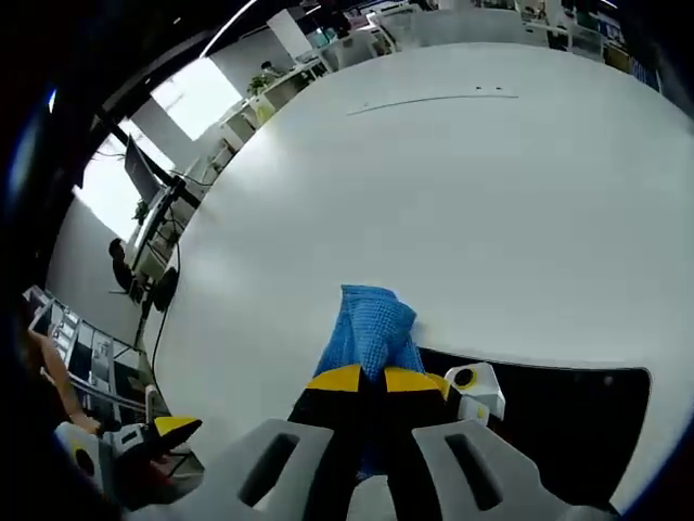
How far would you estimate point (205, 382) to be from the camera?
0.20 meters

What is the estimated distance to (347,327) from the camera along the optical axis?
0.12 m

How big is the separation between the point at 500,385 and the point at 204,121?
5113 mm

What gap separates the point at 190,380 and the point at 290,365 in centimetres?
18.9

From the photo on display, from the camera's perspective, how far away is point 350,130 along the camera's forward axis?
1.021 ft

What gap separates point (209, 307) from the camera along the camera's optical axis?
25.3 cm

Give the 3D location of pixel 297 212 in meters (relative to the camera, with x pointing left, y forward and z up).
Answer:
(0.071, 0.255, 0.060)

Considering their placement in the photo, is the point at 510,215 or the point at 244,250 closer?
the point at 510,215

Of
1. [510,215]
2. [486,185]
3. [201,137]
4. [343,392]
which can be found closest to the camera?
[343,392]

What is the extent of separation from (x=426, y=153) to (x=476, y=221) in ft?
0.34

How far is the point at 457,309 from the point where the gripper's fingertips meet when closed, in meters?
0.06

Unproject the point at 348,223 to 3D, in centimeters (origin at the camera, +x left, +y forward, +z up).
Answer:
(0.9, 20.9, 3.8)

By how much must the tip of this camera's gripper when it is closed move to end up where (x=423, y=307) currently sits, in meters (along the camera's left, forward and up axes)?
(-0.031, 0.015, 0.026)

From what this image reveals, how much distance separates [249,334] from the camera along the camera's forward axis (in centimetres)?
19.6

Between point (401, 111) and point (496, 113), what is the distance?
0.14m

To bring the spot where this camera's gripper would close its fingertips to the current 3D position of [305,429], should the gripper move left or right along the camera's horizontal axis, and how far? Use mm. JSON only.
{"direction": "left", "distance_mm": 28}

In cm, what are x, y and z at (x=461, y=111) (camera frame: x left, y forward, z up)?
(-13.7, 23.2, 20.3)

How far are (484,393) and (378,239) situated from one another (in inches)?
5.41

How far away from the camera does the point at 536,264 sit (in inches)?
4.72

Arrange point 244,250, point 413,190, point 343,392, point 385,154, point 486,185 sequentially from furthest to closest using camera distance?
point 244,250 → point 385,154 → point 413,190 → point 486,185 → point 343,392

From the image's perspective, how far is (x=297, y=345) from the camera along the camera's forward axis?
0.17 meters

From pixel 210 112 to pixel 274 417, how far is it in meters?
5.11

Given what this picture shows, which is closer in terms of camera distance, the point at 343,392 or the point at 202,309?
the point at 343,392

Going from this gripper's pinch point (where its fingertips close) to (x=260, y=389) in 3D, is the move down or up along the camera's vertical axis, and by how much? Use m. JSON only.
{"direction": "down", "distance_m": 0.053}

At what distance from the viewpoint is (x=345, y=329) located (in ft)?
0.40

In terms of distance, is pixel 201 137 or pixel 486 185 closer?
pixel 486 185

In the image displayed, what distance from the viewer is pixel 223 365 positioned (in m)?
0.19
